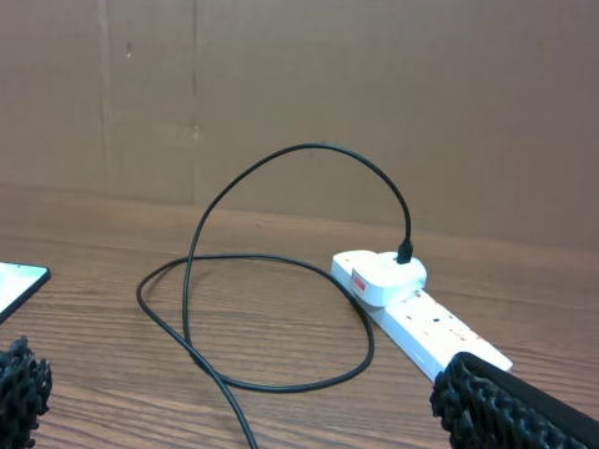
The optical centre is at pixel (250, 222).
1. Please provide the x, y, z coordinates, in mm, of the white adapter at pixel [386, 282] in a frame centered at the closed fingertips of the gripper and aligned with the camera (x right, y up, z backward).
(128, -21, -286)
